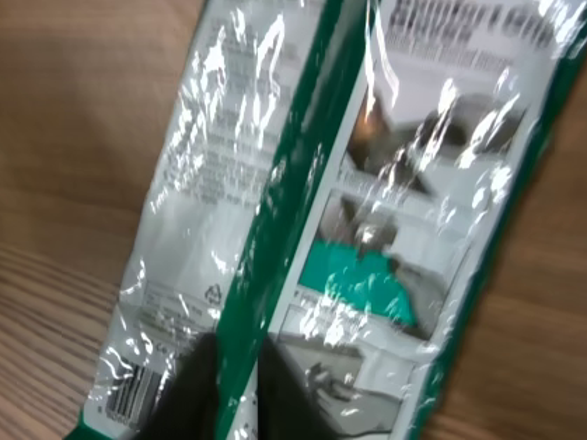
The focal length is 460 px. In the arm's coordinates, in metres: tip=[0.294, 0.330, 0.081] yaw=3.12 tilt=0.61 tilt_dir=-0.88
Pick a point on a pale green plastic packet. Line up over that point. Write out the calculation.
Pale green plastic packet: pixel (388, 48)
Where the gripper would land: (334, 279)
Error right in the image ~ 0.021 m
Error up in the image ~ 0.088 m
Image right, in the arm's axes = (cos(yaw), sin(yaw)) = (cos(3.12), sin(3.12)) = (-1.000, 0.022)
Image up, in the arm's axes = (-sin(yaw), cos(yaw)) = (-0.022, -1.000)
Move = error right * image right + error up * image up = 0.021 * (-1.000, 0.022) + 0.088 * (-0.022, -1.000) = (-0.023, -0.088) m
New position = tip + move = (0.294, 0.330) + (-0.023, -0.088) = (0.271, 0.242) m
Distance to move = sqrt((-0.023)**2 + (-0.088)**2) = 0.091 m
Already lined up (within 0.02 m)? 0.091 >= 0.02, so no
